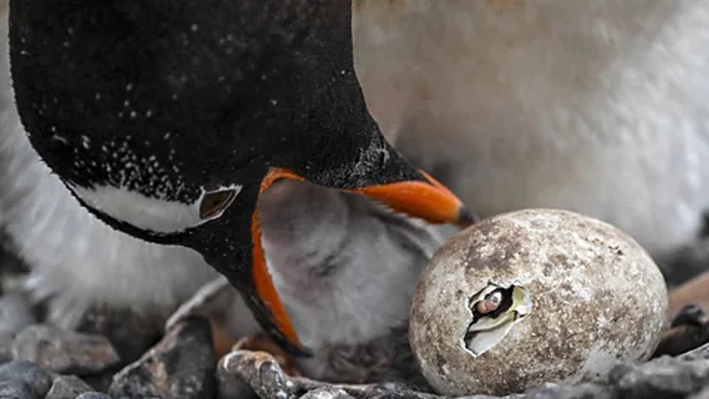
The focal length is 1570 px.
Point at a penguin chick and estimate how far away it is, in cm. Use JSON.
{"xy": [343, 280], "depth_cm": 43.3}
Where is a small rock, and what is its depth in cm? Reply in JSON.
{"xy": [64, 350], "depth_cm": 44.9}
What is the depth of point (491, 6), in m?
0.41
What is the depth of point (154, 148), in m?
0.34
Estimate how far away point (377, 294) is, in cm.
43.5
